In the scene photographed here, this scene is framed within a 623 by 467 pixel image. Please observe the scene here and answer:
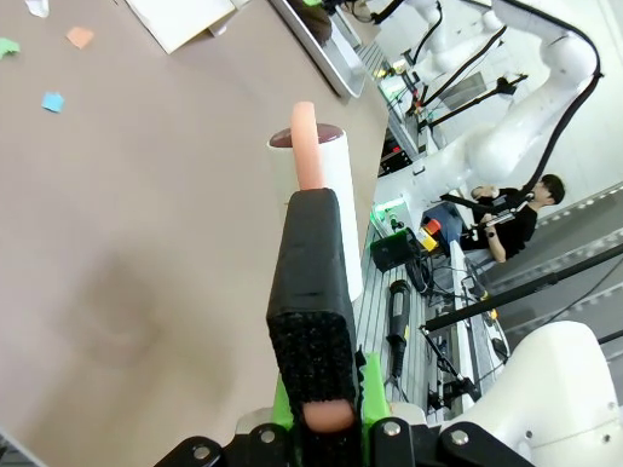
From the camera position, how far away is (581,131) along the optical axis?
3.699 m

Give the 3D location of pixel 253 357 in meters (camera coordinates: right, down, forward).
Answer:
(-0.047, 0.098, 0.335)

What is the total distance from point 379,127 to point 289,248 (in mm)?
962

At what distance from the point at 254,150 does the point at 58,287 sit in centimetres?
29.1

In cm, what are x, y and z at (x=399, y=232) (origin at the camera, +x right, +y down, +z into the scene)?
(22.1, -0.3, 107.8)

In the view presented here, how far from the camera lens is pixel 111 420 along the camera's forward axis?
0.212 meters

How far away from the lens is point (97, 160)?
0.282m

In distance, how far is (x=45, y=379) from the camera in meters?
0.191

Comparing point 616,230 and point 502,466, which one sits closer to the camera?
point 502,466

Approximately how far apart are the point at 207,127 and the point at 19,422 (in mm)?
317

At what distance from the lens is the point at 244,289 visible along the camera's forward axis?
0.364 metres

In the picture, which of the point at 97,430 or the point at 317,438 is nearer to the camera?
the point at 317,438

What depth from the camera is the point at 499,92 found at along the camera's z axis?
2.491 m

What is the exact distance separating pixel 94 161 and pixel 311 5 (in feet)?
2.259

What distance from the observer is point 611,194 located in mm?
3924

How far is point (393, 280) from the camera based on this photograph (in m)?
1.096

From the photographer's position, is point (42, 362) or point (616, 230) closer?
point (42, 362)
